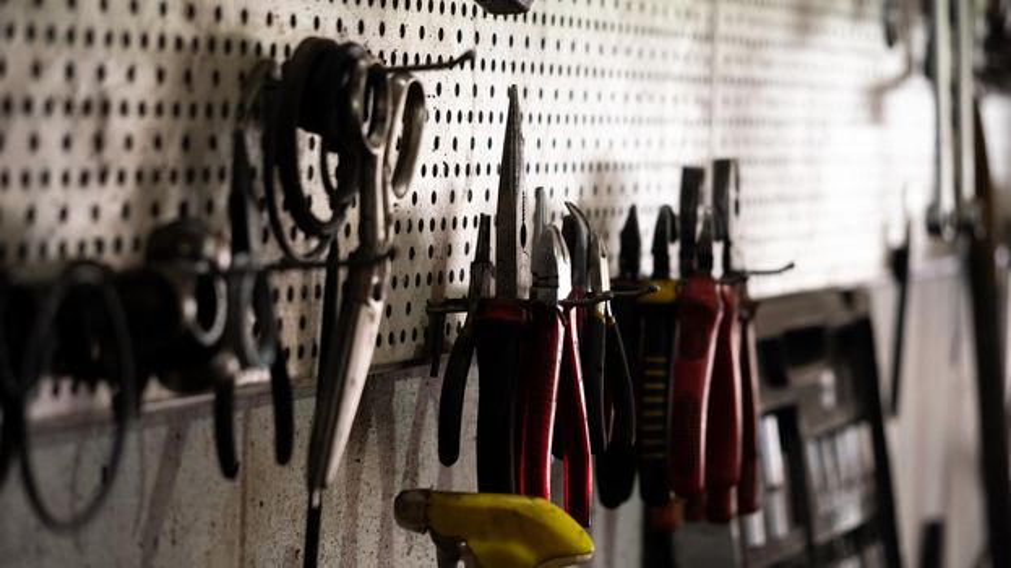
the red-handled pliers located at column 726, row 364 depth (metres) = 1.51
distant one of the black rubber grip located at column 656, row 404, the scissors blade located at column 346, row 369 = black rubber grip
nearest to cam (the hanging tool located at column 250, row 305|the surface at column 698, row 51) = hanging tool located at column 250, row 305
